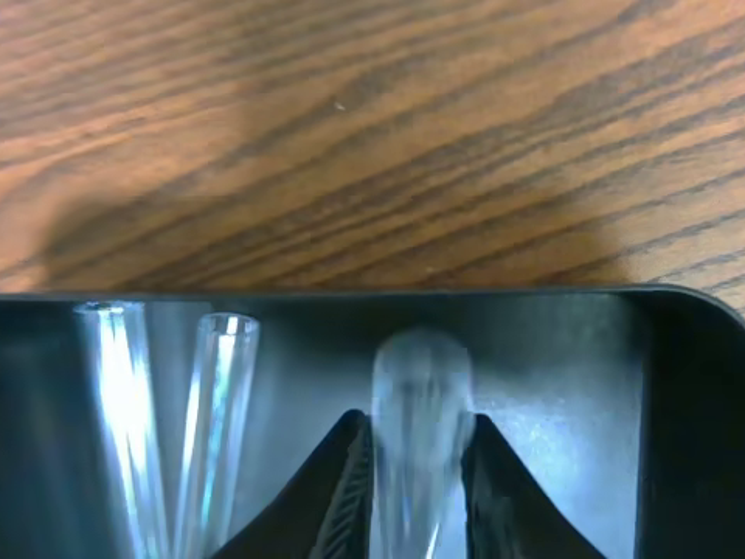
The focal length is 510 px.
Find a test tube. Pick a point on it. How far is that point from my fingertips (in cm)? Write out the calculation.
Where the fingertips would meet: pixel (420, 435), depth ~ 9.8 cm
Test tube: pixel (222, 374), depth ~ 15.8 cm
Ahead = object depth - fingertip depth = 15.8 - 9.8 = 6.0 cm
Right of the fingertips ~ -6.1 cm
Down from the fingertips ~ -0.1 cm
Total distance = sqrt(ahead**2 + right**2 + down**2) = sqrt(6.0**2 + (-6.1)**2 + (-0.1)**2) = 8.6 cm
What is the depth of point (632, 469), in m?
0.15
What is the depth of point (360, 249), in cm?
14.5
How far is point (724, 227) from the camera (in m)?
0.13
